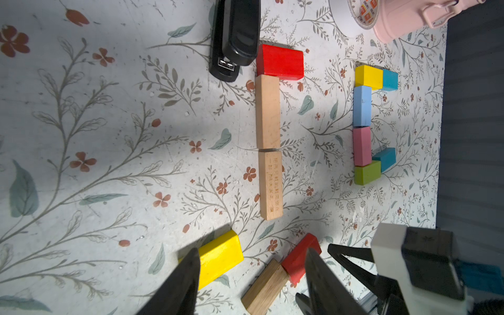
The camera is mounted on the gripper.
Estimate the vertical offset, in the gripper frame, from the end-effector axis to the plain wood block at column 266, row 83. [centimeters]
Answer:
up 6.8 cm
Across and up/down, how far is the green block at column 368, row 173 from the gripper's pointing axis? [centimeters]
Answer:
right 20.3 cm, down 7.4 cm
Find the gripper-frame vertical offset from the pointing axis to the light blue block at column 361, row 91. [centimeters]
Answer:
up 4.9 cm
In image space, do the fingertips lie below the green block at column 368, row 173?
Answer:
yes
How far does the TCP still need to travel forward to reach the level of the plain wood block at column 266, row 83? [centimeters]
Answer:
14.2 cm
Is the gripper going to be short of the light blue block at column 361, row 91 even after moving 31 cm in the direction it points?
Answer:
no
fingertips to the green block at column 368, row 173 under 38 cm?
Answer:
yes
